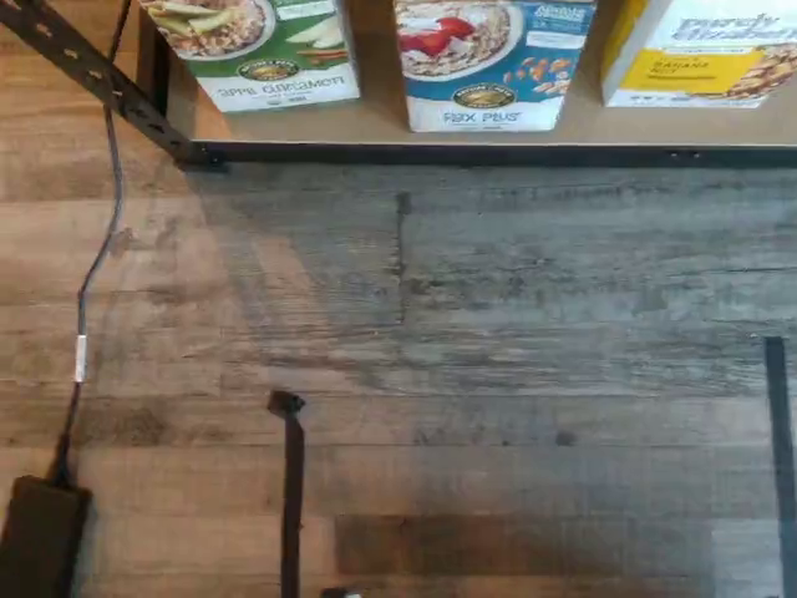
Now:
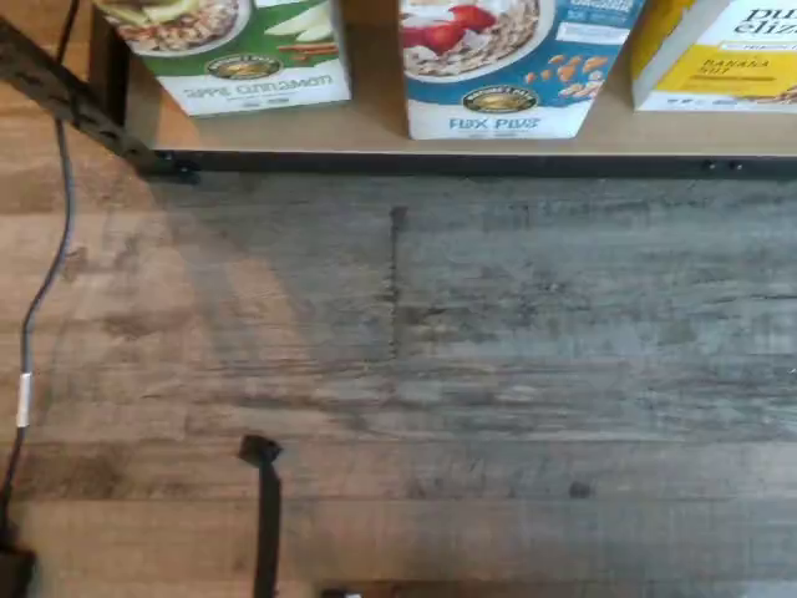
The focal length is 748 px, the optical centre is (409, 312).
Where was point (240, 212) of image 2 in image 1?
[266, 197]
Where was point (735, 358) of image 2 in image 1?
[701, 322]
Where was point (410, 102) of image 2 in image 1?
[409, 99]
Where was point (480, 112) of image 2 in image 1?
[468, 107]
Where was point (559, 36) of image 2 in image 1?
[528, 42]
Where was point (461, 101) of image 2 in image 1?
[451, 97]
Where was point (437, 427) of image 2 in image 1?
[438, 384]
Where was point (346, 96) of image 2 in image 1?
[356, 94]
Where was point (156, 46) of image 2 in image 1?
[197, 52]
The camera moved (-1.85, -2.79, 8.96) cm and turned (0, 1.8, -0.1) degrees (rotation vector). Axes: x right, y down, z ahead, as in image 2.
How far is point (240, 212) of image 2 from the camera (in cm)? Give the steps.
Match in image 1: (266, 197)
Lens distortion: small
Without the rotation = (266, 197) rotated by (0, -1.8, 0.1) degrees = (242, 196)
Disparity in y = 196 - 212 = -16 px
Pixels from centre = 196 - 312 = -116 px
Depth = (focal length · move down - pixels from centre · move ahead) / disparity = (748 · (-2.79) - (-116) · 8.96) / (-16) = (-2086.92 - (-1039.36)) / (-16) = -1047.56 / (-16) = 65.5 cm
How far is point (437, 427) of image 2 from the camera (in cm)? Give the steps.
Match in image 1: (438, 384)
Lens distortion: small
Without the rotation = (438, 384) rotated by (0, -1.8, 0.1) degrees = (414, 384)
Disparity in y = 384 - 427 = -43 px
Pixels from centre = 384 - 312 = 72 px
Depth = (focal length · move down - pixels from centre · move ahead) / disparity = (748 · (-2.79) - 72 · 8.96) / (-43) = (-2086.92 - 645.12) / (-43) = -2732.04 / (-43) = 63.5 cm
